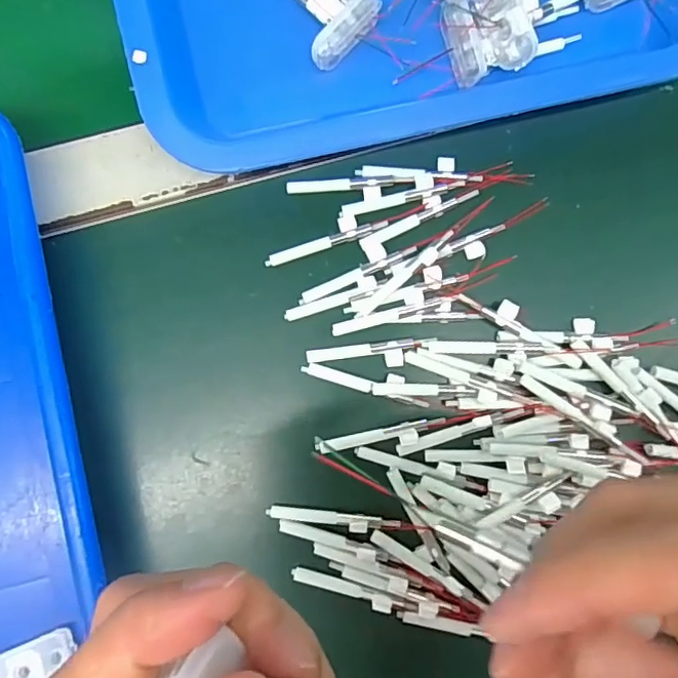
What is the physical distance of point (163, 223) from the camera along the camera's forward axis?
10.62 inches

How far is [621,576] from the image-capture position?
0.108 meters

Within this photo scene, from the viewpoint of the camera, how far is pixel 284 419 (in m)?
0.264

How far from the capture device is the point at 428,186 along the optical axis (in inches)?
10.30

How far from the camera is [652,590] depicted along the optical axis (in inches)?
4.15

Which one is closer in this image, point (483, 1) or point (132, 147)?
point (483, 1)

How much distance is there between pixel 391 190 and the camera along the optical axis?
26.6cm

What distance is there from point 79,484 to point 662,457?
24.8cm

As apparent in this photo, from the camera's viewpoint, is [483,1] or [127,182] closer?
[483,1]

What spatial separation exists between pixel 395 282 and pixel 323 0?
133mm

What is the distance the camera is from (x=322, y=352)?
10.33 inches

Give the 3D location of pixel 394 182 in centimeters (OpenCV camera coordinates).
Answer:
(2.6, -7.4, 26.5)

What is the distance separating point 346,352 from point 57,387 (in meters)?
0.122

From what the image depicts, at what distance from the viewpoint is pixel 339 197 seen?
0.267 metres

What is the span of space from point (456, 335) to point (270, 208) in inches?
4.17

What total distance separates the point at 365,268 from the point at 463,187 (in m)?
0.059

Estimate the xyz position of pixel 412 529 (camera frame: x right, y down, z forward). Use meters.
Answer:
(0.033, 0.085, 0.259)

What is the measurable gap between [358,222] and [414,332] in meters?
0.058

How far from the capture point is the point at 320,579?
0.258 meters

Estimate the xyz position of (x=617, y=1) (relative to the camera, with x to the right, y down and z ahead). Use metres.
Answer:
(0.130, -0.157, 0.259)
